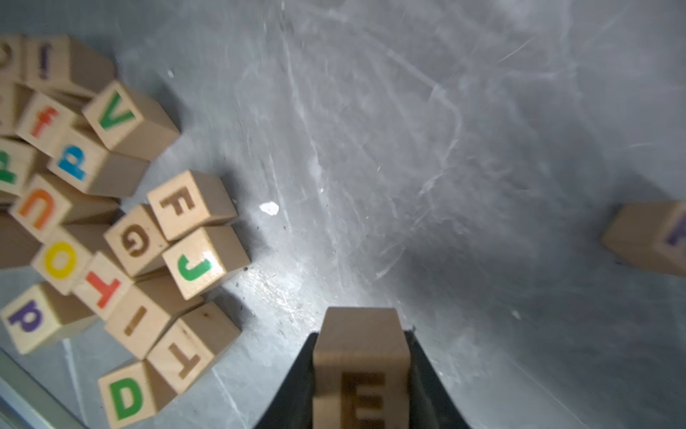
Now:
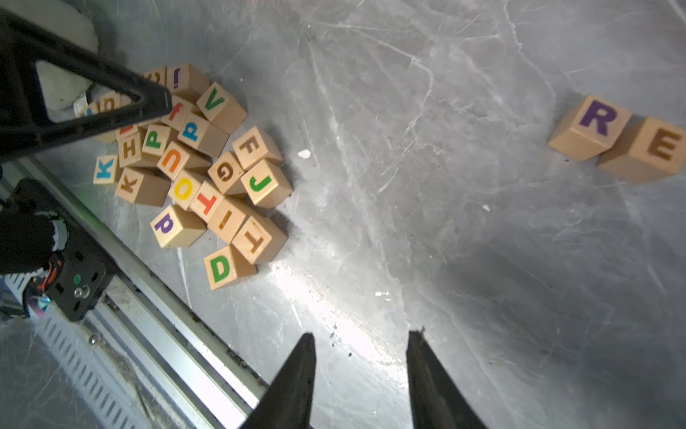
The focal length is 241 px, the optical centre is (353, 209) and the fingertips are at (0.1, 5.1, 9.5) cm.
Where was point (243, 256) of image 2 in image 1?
[167, 382]
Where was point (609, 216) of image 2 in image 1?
[658, 339]
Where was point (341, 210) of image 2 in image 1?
[321, 298]
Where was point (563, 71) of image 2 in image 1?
[627, 142]
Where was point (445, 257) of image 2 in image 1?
[459, 375]
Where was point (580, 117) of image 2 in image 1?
[666, 232]
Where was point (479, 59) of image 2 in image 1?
[524, 105]
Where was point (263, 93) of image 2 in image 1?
[206, 103]
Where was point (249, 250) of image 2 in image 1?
[176, 374]
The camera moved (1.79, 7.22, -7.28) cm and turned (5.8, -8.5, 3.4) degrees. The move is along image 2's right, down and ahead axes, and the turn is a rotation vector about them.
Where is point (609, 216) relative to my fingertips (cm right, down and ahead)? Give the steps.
Match in image 1: (658, 339)
Lens distortion: small
Without the rotation = (658, 339) rotated by (-5.8, 8.5, -3.4) degrees = (815, 386)
Disparity in x = 815 - 609 = 206 px
Pixels from centre = 815 - 353 = 462 px
Depth = (focal length * move right - pixels from centre * move ahead) / disparity = (241 * 1.79 - 462 * (-7.28)) / 206 = (431.39 - (-3363.36)) / 206 = 3794.75 / 206 = 18.4 cm
Right of the camera = (x - centre x) * depth / focal length = (609 - 353) * 18.4 / 241 = 19.5 cm
Down from the camera = (y - centre y) * depth / focal length = (216 - 209) * 18.4 / 241 = 0.5 cm
From the fingertips = (right, down, depth) - fingertips = (19.5, 0.5, 18.4) - (0.1, 5.1, 9.5) = (19.4, -4.6, 8.9) cm
Would closing now pinch that exact spot? no
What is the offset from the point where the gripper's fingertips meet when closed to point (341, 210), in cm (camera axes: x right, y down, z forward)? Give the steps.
Match in image 1: (321, 298)
Lens distortion: small
Without the rotation = (321, 298) rotated by (-5.8, 8.5, -3.4) degrees = (363, 327)
Disparity in y = 327 - 210 = 117 px
Pixels from centre = 327 - 209 = 118 px
Depth = (focal length * move down - pixels from centre * move ahead) / disparity = (241 * 7.22 - 118 * (-7.28)) / 117 = (1740.02 - (-859.04)) / 117 = 2599.06 / 117 = 22.2 cm
Right of the camera = (x - centre x) * depth / focal length = (341 - 353) * 22.2 / 241 = -1.1 cm
Down from the camera = (y - centre y) * depth / focal length = (210 - 209) * 22.2 / 241 = 0.1 cm
From the fingertips = (right, down, depth) - fingertips = (-1.1, 0.1, 22.2) - (0.1, 5.1, 9.5) = (-1.2, -5.0, 12.7) cm
Would closing now pinch that exact spot? no
